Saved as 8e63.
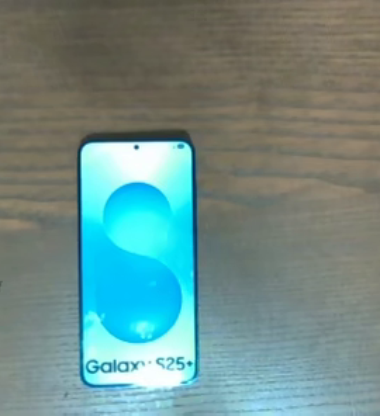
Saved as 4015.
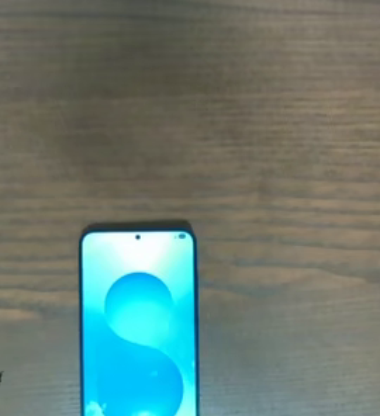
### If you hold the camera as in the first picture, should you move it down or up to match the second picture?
up

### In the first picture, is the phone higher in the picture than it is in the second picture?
yes

